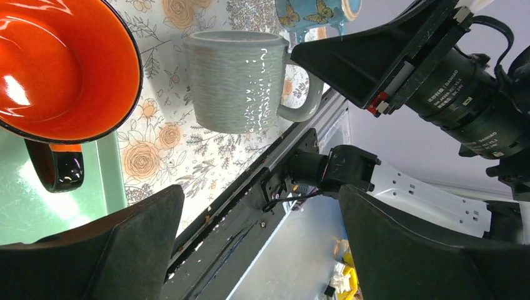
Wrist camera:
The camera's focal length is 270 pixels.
Would nudging the light blue mug @ (304, 15) rightward in the camera's view give it more room from the handle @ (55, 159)? yes
Suppose a laser rangefinder on the camera measures both. Which reflection returns later, the light blue mug @ (304, 15) or the glossy orange mug @ (70, 64)? the light blue mug
Viewed from the camera, which direction does the light blue mug @ (304, 15) move if it trades places with the handle: right or left? left
At a constant speed, which of the light blue mug @ (304, 15) or the handle would the camera reach sooner if heading straight for it? the handle
If you index the photo as a matrix with rows counted from the top, does the light blue mug @ (304, 15) sit in an earlier row than the handle? yes
If the photo were flipped upside down, which of the glossy orange mug @ (70, 64) or the light blue mug @ (304, 15) would end up nearer the top edge? the glossy orange mug
